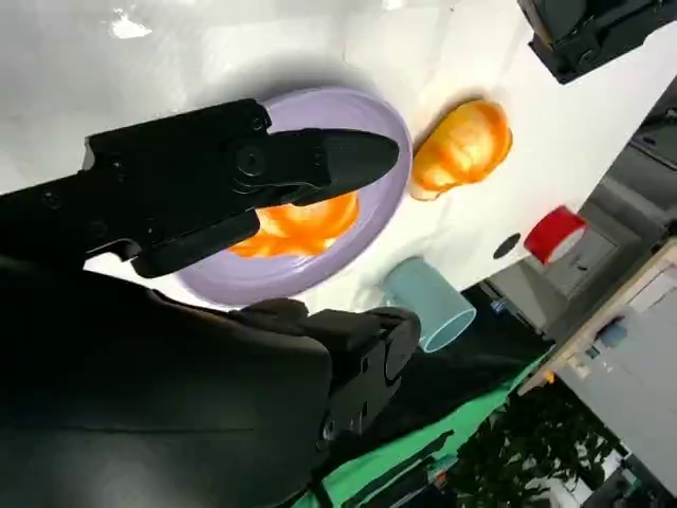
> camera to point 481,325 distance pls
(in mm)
It's about 1107 mm away.
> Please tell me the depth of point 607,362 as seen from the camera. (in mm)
Around 2038 mm.
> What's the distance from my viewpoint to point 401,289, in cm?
Estimated at 49.5 cm.
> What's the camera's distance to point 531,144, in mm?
It's roughly 477 mm from the lens.
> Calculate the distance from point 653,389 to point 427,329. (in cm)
Close to 206.7 cm.
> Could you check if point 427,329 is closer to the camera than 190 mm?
no
